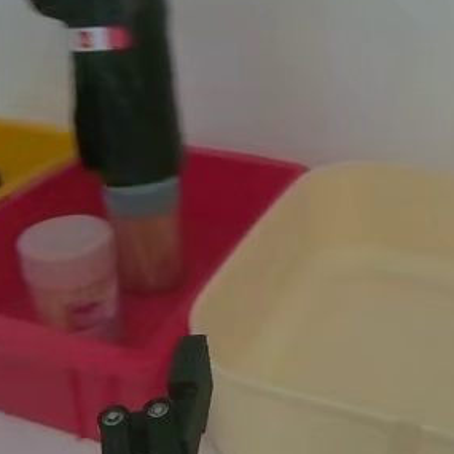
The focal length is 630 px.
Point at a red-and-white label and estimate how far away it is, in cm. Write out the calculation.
Location: (85, 40)
Edges: (70, 39), (131, 39)
Size in the image = 131 − 70 = 61 px
Actual size ≈ 3.1 cm
Depth = focal length × actual size ÷ size in the image = 630 × 3.1 ÷ 61 = 32.0 cm
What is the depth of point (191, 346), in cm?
16.6
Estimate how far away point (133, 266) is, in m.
0.42
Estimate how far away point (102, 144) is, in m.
0.36
